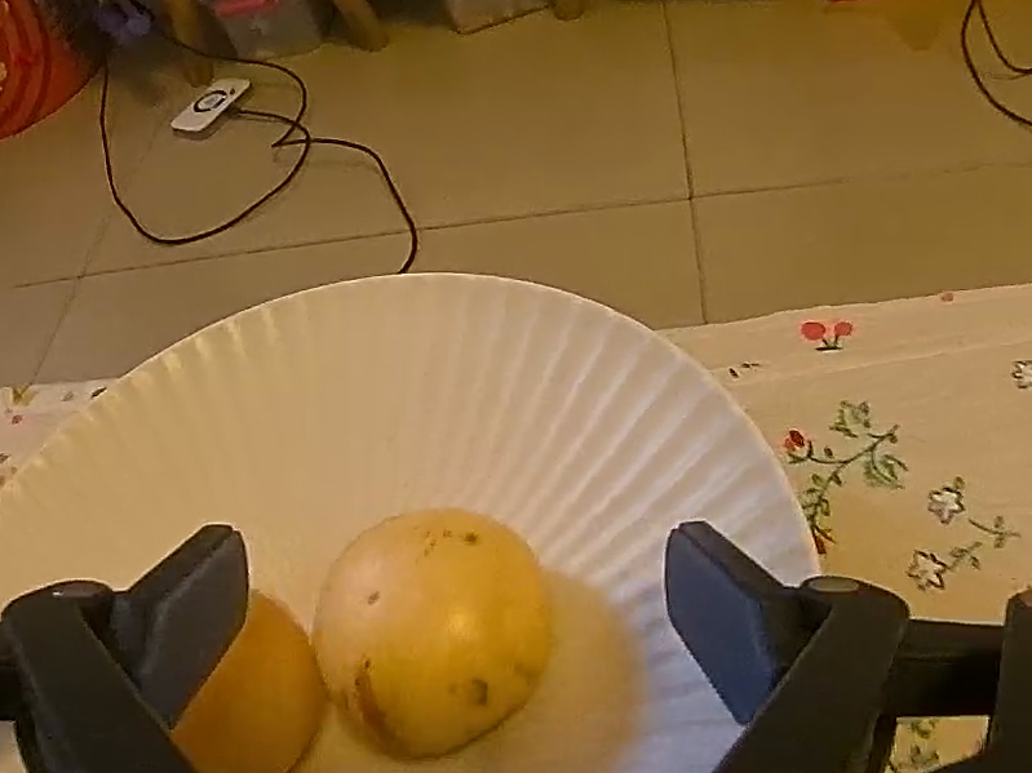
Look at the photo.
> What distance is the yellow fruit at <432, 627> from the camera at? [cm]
~17.2 centimeters
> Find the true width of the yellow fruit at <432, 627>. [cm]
~4.6 centimeters
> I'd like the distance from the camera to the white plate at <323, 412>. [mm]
~241 millimeters
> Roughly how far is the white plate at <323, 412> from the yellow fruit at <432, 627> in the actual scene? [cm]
~8.2 centimeters
